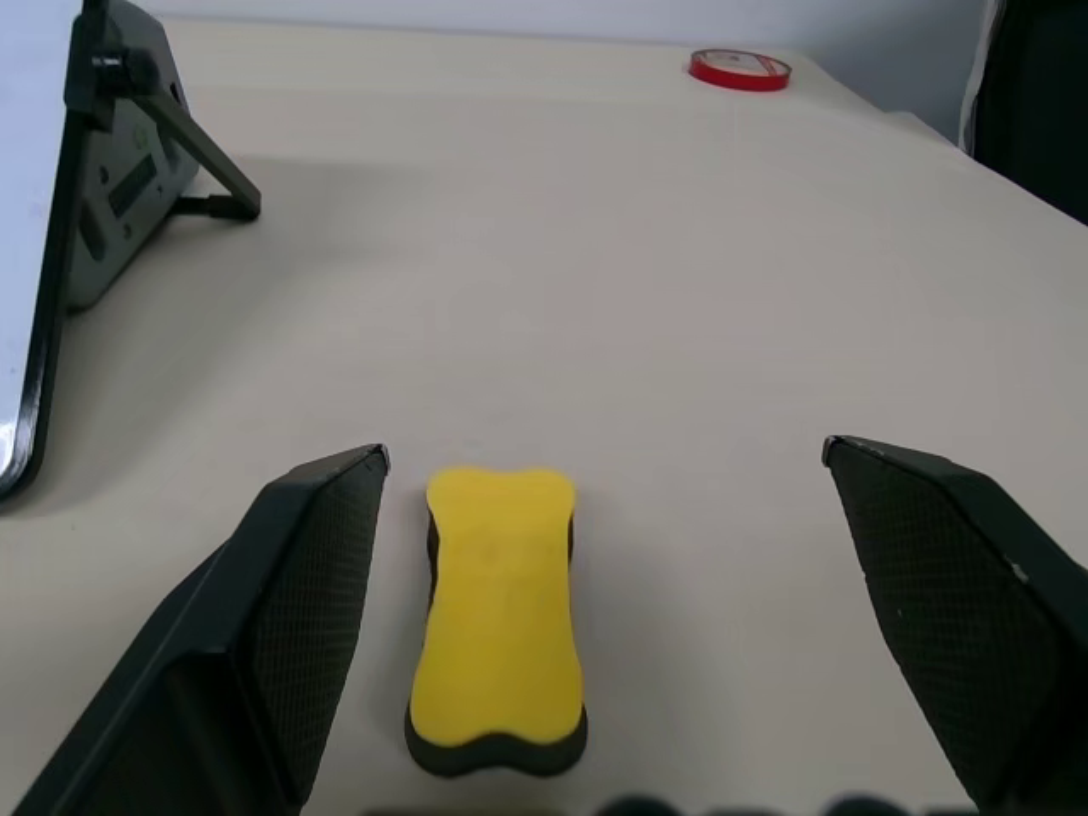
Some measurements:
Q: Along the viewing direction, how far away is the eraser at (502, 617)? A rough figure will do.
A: 14 cm
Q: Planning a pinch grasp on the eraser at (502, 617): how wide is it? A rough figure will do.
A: 3 cm
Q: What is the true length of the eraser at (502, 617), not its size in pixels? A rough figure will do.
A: 7 cm
